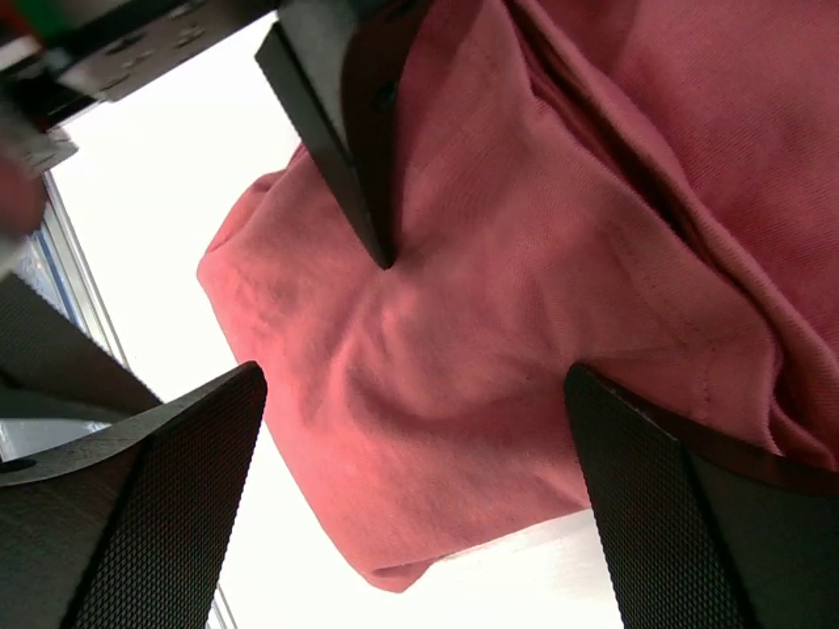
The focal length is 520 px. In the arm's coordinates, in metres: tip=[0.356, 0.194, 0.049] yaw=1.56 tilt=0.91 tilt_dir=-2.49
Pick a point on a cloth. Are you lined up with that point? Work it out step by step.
Cloth: at (619, 186)
Where the gripper would land if lowered straight down: (450, 360)
Error right in the picture ≈ 0.049 m
Error up in the picture ≈ 0.054 m
Picture right, in the arm's axes = (cos(yaw), sin(yaw)) = (cos(1.56), sin(1.56)) = (0.011, 1.000)
Picture up, in the arm's axes = (-sin(yaw), cos(yaw)) = (-1.000, 0.011)
Move = error right · picture right + error up · picture up = 0.049 · (0.011, 1.000) + 0.054 · (-1.000, 0.011) = (-0.053, 0.050) m
New position = tip + move = (0.356, 0.194) + (-0.053, 0.050) = (0.303, 0.244) m
Distance to move = √((-0.053)² + 0.050²) = 0.073 m
Lined up (within 0.02 m)? 0.073 ≥ 0.02, so no
